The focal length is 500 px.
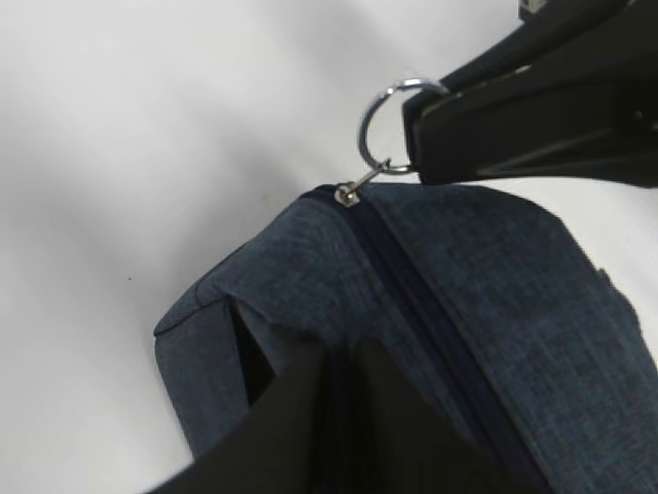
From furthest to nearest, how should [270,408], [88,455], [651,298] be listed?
[651,298] → [88,455] → [270,408]

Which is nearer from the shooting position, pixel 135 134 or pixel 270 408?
pixel 270 408

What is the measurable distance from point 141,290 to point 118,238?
0.033m

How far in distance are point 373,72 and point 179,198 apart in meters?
0.154

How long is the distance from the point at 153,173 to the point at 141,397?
0.124 meters

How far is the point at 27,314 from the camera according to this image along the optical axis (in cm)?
26.4

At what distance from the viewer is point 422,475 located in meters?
0.066

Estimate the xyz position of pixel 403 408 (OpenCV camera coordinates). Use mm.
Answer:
(13, 30, 86)

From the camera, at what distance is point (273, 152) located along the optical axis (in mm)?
316

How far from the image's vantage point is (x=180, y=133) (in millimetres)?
307

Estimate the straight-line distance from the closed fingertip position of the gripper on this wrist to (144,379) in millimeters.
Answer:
183

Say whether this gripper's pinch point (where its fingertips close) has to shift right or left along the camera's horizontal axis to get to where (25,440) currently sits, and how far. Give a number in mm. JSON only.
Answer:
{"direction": "left", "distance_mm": 151}

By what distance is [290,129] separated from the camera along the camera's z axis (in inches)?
12.68

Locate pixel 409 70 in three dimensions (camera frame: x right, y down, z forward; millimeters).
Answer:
(55, -109, 348)

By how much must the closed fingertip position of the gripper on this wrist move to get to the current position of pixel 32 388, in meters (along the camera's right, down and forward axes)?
(-0.151, 0.044, 0.136)

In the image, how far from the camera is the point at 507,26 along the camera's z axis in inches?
14.60

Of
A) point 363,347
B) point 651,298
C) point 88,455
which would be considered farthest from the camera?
point 651,298

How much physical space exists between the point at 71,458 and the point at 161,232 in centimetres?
12.1

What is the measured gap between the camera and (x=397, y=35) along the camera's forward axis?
355mm

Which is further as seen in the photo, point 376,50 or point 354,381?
point 376,50

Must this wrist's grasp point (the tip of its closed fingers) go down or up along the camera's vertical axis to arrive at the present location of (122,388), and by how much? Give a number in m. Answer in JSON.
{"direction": "down", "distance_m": 0.047}

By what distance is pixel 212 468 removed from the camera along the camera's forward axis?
0.066 meters

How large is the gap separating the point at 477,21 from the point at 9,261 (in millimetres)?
337

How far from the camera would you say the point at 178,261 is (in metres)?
0.286

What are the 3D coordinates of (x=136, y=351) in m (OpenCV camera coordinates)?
(-0.102, 0.064, 0.270)

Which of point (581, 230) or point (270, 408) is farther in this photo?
point (581, 230)

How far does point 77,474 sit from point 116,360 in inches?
2.18
